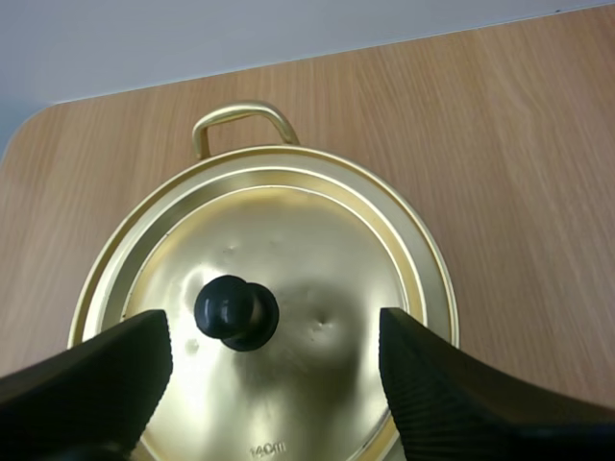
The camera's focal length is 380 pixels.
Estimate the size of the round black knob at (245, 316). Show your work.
True size ≈ 3.4 cm
Edge pixels: (196, 300), (276, 327)
Apparent size = √((276 − 196)² + (327 − 300)²) = 84 px
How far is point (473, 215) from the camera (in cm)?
23.4
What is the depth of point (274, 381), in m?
0.146
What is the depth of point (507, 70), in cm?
26.9
